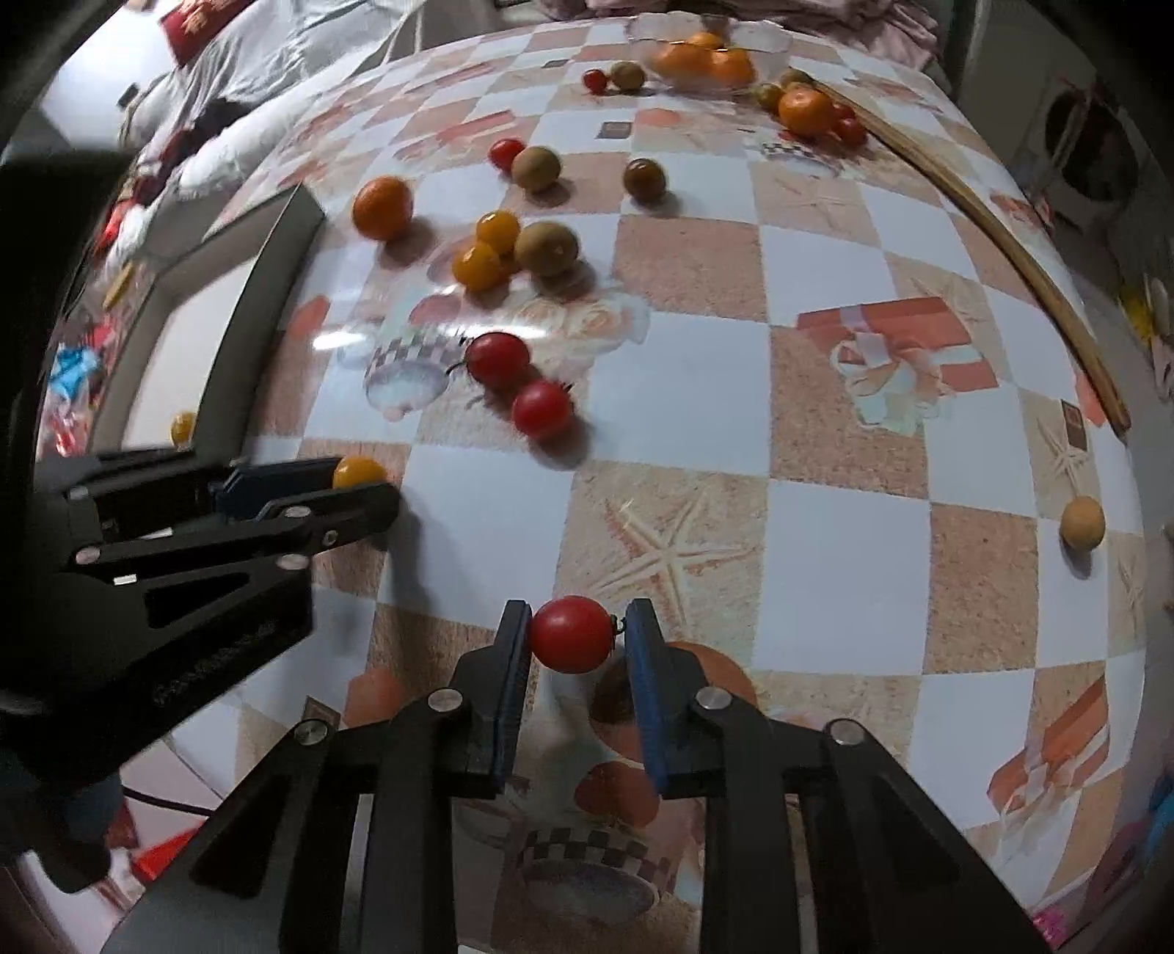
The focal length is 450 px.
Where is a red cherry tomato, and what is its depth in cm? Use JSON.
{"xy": [572, 634], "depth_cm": 11.0}
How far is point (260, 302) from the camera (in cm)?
19.3
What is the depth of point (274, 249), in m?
0.20
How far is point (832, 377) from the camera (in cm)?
14.6
